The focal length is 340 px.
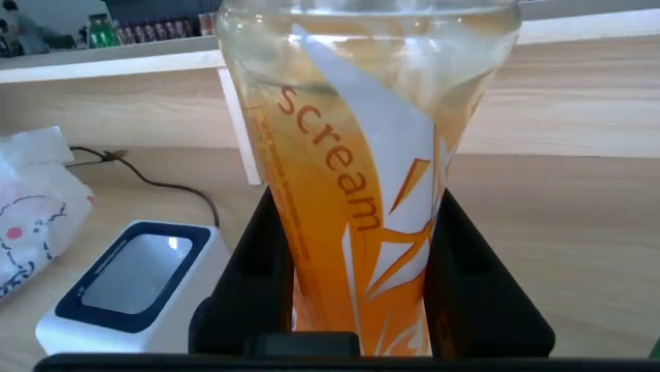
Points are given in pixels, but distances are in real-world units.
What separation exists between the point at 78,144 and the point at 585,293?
84.5 cm

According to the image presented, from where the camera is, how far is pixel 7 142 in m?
0.386

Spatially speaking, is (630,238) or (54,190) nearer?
(630,238)

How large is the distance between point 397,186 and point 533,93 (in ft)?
1.264

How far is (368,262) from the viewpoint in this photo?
79mm

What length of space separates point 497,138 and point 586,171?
101 millimetres

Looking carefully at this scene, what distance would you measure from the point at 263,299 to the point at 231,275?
0.43 inches

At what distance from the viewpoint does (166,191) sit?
467 millimetres

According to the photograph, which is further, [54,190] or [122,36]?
[122,36]

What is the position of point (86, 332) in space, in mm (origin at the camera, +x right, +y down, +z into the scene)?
(-158, 94, 216)

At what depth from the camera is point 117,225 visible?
0.408 m

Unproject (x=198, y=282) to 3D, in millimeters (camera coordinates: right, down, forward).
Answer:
(-96, 70, 245)

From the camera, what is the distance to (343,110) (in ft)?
0.204

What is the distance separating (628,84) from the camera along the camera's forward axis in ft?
1.127

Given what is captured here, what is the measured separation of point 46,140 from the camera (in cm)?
42.2

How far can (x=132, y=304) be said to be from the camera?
22.8cm

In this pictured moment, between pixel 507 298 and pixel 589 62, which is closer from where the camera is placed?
pixel 507 298
